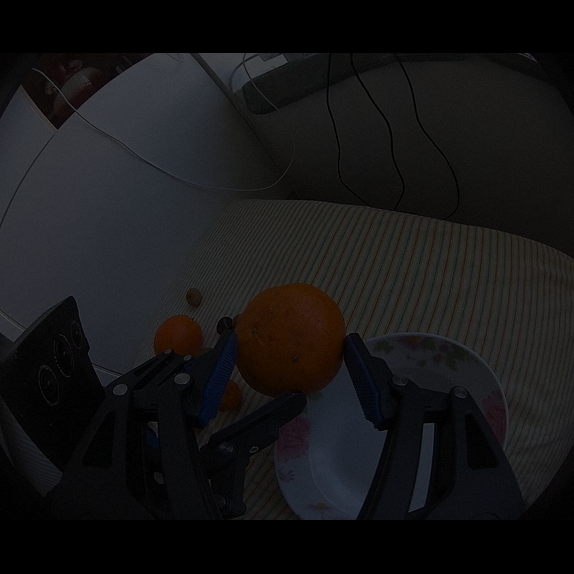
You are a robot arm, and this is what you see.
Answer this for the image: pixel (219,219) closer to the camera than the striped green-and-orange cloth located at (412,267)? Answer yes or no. No.
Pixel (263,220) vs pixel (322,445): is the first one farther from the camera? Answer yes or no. Yes.
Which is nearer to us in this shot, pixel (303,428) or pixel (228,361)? The closer one is pixel (228,361).
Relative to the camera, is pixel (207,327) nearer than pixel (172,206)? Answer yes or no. Yes.
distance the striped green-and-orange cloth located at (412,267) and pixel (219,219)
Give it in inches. Around 14.3in, point to point.
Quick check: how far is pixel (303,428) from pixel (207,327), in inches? 7.7in or so.
